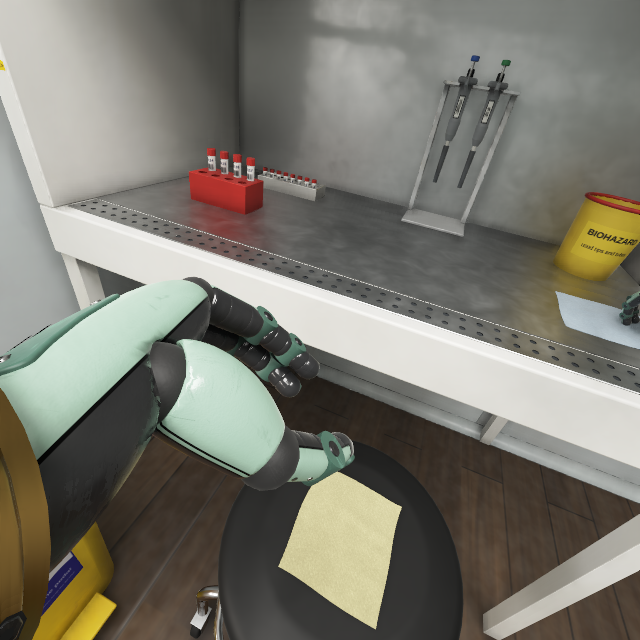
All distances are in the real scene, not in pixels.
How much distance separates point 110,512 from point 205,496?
0.849 feet

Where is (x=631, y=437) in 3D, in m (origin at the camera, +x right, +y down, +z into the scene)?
(0.399, 0.150, 0.417)

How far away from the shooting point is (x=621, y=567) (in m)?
0.549

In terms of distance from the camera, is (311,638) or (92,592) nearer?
(311,638)

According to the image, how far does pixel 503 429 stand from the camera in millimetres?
1312

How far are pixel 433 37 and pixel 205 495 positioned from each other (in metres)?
1.375

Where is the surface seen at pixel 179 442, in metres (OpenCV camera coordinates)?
(-0.032, 0.028, 0.075)

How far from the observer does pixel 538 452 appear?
129.3 centimetres

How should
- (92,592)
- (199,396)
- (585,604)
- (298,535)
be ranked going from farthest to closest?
(585,604) > (92,592) > (298,535) > (199,396)

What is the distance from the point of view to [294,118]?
955 millimetres

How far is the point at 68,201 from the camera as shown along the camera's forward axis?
0.627 m

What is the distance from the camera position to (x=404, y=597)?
0.426m

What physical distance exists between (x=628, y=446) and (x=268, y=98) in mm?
1117

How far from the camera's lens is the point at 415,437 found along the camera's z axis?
1.297 m

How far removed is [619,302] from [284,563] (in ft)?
2.440

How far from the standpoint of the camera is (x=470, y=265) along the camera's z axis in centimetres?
66.9

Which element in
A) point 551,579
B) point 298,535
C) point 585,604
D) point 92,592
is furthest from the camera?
point 585,604

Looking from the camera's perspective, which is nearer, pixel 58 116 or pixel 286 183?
pixel 58 116

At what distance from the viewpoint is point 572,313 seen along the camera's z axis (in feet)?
1.831

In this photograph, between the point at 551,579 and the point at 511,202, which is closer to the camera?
the point at 551,579

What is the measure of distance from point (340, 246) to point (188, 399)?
1.992 feet

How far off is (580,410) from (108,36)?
3.227 feet

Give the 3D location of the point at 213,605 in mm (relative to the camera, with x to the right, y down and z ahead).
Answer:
(-264, 708, 808)
